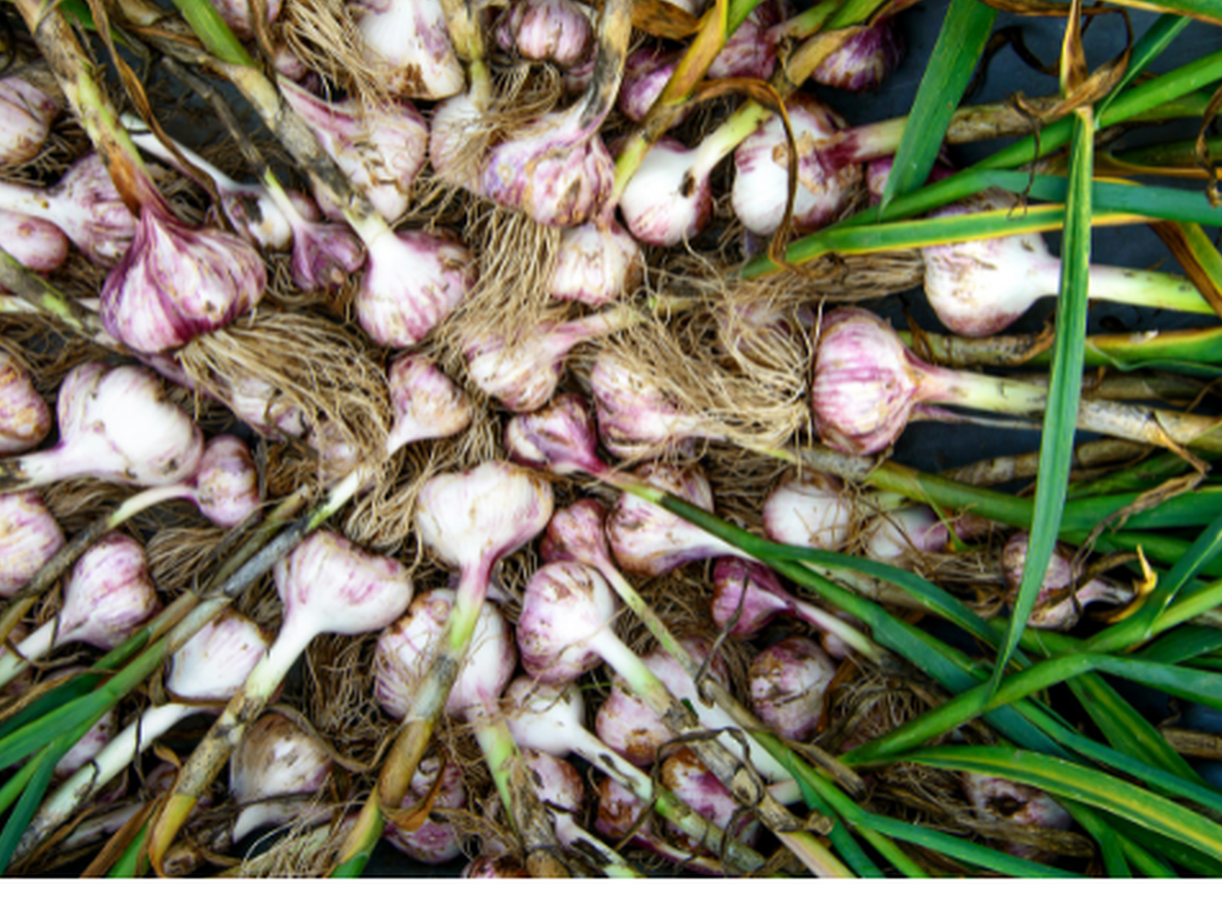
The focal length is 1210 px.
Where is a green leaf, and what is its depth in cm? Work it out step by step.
Pixel: (940, 93)
Edges: (886, 201), (976, 1)
Size in the image = sqrt((976 - 886)^2 + (201 - 1)^2) = 219 px
Physical size ≈ 7.4 cm
Depth = focal length * physical size / size in the image = 1210 * 7.4 / 219 = 40.9 cm
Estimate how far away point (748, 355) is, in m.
0.455
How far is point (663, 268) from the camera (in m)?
0.461
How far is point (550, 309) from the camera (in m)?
0.449
